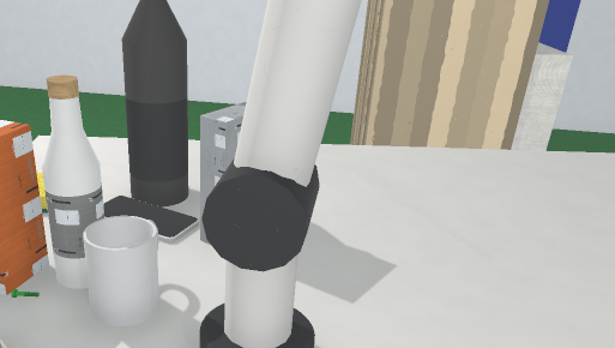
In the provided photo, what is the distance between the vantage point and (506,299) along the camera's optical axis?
0.678 meters

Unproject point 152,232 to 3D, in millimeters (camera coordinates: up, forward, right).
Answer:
(-60, 575, -161)

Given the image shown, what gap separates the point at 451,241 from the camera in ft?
2.618

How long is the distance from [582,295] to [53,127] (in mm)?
621

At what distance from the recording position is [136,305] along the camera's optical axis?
1.825ft

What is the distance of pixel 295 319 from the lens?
54.4 centimetres

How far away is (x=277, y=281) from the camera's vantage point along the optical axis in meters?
0.475

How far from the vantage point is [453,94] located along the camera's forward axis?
2738 mm

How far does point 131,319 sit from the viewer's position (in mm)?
559

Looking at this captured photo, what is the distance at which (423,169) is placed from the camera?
104.2 centimetres

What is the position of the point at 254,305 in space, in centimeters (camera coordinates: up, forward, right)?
(-11.2, 48.0, -4.5)
